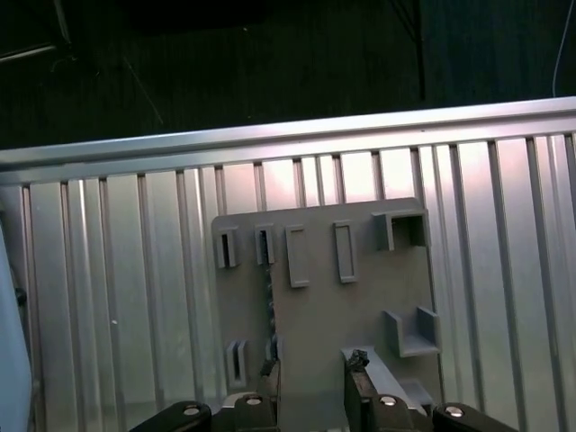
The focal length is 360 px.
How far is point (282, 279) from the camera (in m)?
0.348
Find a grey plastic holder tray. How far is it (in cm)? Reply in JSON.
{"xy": [351, 269], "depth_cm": 34.0}
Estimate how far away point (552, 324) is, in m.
0.354
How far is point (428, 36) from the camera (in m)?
1.169
